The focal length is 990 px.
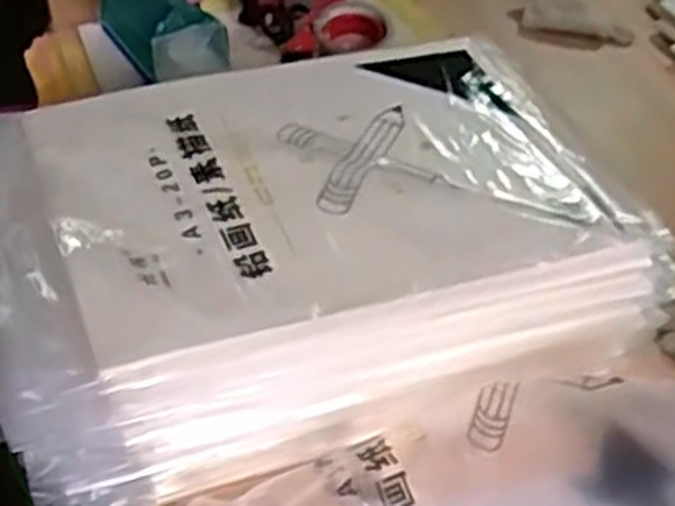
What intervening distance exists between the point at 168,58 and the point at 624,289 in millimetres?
532

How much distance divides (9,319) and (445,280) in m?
0.29

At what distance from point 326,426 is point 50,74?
58.5cm

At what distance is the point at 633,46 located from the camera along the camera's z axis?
4.043 ft

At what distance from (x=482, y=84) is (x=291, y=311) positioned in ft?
1.04

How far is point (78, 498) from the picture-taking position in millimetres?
668

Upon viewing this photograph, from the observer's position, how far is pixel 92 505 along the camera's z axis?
677 millimetres

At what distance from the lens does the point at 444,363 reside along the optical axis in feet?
2.40

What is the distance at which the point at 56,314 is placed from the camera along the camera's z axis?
2.029ft

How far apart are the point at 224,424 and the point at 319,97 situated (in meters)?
0.29

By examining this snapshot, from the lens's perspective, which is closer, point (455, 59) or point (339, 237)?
point (339, 237)

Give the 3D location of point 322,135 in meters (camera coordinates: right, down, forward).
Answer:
(-0.013, -0.093, 0.787)

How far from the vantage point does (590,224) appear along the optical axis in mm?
740

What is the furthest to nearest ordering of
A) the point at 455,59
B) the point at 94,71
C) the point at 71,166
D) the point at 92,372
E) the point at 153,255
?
the point at 94,71 > the point at 455,59 > the point at 71,166 > the point at 153,255 > the point at 92,372

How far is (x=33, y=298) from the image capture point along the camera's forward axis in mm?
616

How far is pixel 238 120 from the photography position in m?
0.79

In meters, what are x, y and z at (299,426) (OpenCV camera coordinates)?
(-0.028, 0.126, 0.721)

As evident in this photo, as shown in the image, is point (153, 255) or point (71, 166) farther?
point (71, 166)

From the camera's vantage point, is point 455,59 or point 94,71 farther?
point 94,71

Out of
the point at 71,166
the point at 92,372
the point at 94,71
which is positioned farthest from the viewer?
the point at 94,71

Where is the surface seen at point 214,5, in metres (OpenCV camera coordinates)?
(-0.146, -0.291, 1.164)

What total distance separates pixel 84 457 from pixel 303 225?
0.732 ft

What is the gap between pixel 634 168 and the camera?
1.16 metres
